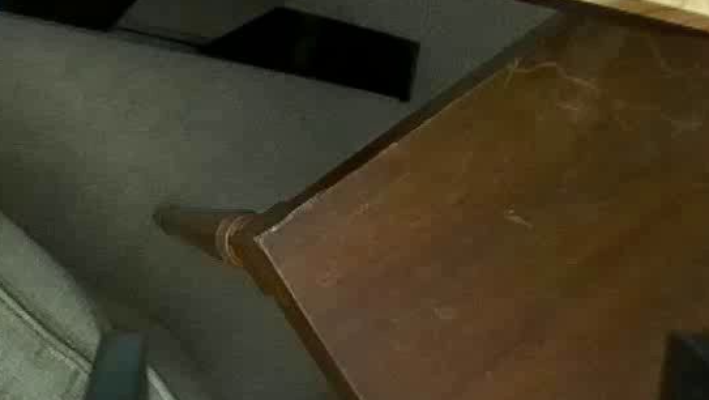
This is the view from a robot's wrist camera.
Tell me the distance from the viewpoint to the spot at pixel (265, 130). around 124.3 centimeters
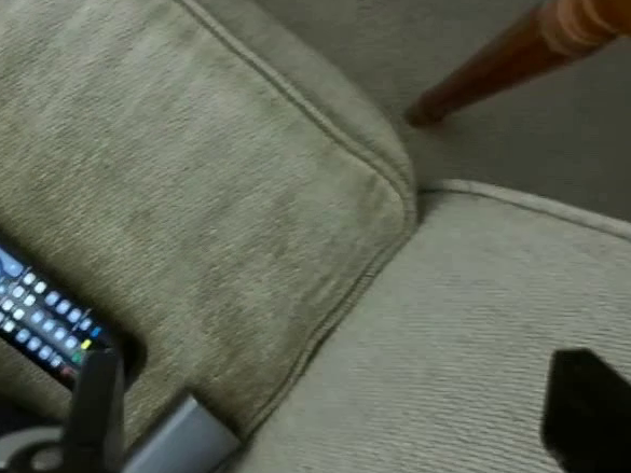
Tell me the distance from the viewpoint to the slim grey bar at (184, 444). around 48.7 centimeters
